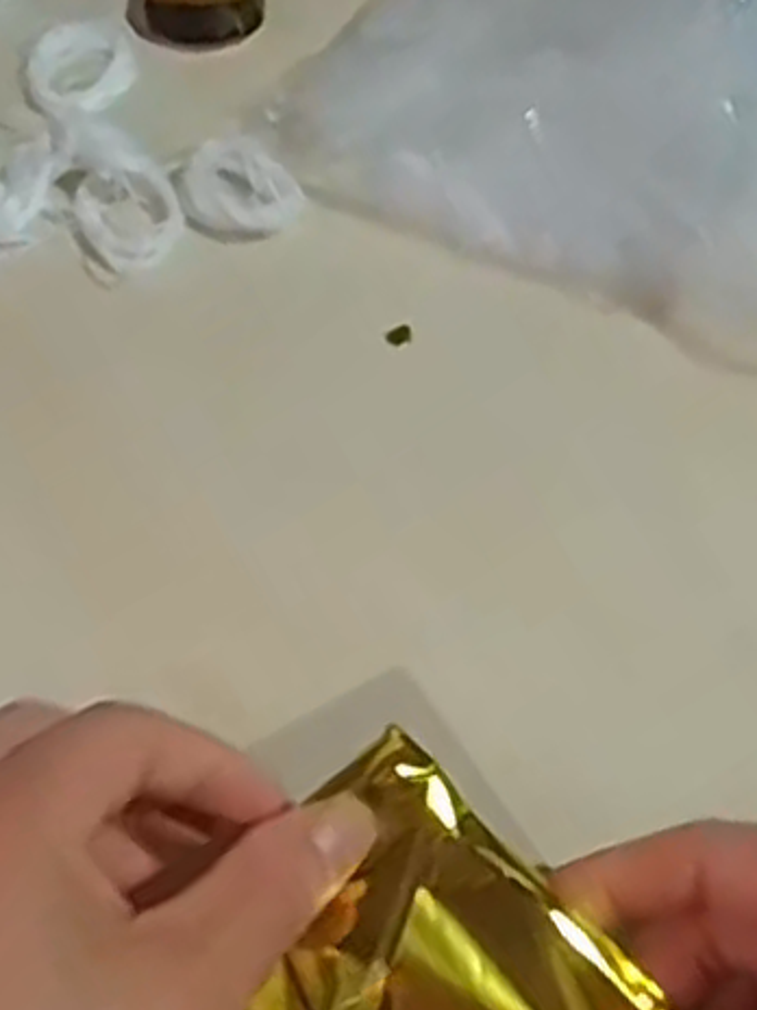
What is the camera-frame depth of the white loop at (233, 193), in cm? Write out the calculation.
Edge pixels: (177, 190), (302, 190)
True span across the view ≈ 4.0 cm
Span in the image = 302 - 177 = 125 px
Focal length ≈ 1390 px
Depth = focal length × true span / span in the image = 1390 × 4.0 / 125 = 44.5 cm
